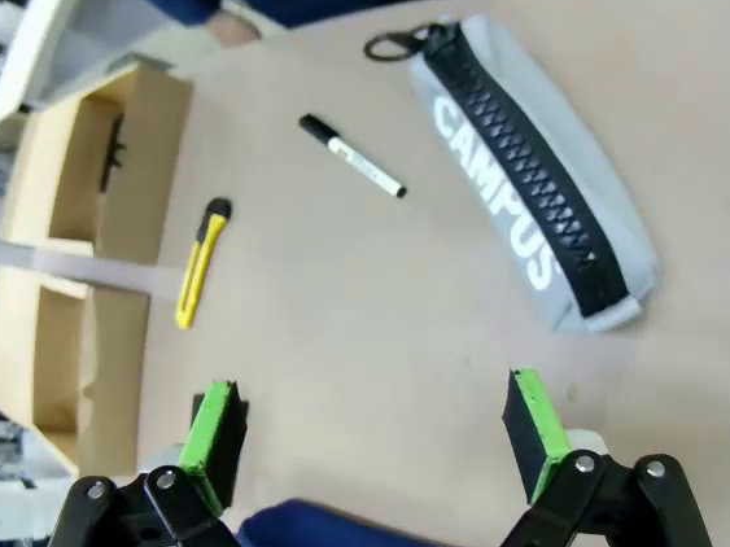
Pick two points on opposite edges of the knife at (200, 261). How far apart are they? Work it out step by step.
Actual size ≈ 14.7 cm
Edge pixels: (178, 324), (223, 198)
Apparent size = √((223 − 178)² + (324 − 198)²) = 134 px
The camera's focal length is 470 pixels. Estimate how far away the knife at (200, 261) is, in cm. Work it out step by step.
Depth = focal length × actual size ÷ apparent size = 470 × 14.7 ÷ 134 = 51.6 cm
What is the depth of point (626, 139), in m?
0.273
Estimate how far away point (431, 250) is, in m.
0.350
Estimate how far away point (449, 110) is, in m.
0.314
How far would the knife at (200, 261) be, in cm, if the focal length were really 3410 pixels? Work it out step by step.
Depth = focal length × actual size ÷ apparent size = 3410 × 14.7 ÷ 134 = 374.1 cm
